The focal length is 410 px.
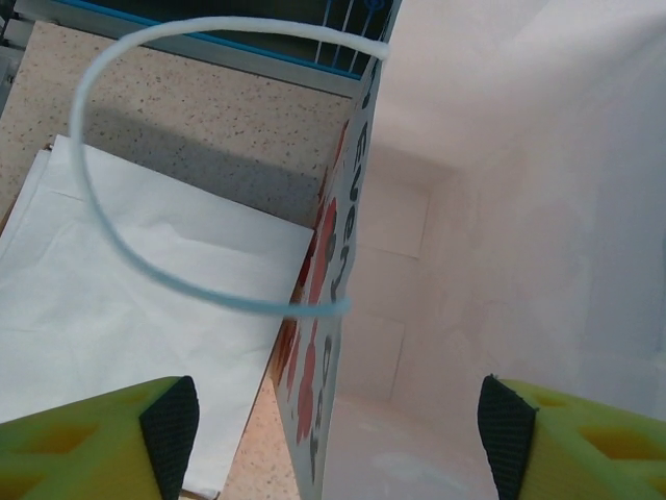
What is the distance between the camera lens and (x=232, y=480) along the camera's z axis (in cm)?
33.7

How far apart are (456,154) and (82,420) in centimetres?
29.3

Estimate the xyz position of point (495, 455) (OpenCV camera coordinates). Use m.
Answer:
(0.035, 0.044, 0.085)

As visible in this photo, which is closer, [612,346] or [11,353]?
[612,346]

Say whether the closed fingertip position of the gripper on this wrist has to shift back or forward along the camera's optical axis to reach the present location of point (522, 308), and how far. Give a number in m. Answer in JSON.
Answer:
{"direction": "forward", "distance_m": 0.130}

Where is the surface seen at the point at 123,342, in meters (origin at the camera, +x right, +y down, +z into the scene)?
(-0.149, 0.066, 0.287)

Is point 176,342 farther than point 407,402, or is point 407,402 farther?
point 407,402

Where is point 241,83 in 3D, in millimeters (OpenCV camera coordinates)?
(-89, -163, 397)

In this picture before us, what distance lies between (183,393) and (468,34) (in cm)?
19.1

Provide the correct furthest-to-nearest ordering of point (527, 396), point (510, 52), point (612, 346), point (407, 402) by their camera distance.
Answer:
1. point (407, 402)
2. point (510, 52)
3. point (612, 346)
4. point (527, 396)

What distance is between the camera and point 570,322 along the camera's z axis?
18.6 cm

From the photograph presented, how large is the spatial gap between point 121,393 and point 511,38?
203 millimetres

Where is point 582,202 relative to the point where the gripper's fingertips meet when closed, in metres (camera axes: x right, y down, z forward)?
(0.119, -0.057, 0.101)

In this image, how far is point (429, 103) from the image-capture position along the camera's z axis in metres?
0.251

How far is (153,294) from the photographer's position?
0.967 ft

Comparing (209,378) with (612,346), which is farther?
(209,378)

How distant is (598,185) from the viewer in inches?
7.29

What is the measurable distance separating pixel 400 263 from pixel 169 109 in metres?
0.263

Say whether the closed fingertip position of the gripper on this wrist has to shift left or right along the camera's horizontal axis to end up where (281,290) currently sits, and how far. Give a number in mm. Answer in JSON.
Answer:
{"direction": "left", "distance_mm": 40}

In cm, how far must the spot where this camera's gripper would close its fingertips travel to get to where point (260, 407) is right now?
28.4

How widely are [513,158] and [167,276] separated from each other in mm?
254

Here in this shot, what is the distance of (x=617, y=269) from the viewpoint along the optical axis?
0.548 ft

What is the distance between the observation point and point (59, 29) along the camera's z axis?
37.5 cm

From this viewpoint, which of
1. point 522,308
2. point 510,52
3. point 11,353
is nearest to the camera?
point 510,52

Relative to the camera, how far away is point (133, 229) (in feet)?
0.980

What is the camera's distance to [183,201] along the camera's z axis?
30.8cm

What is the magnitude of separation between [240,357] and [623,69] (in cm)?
28.2
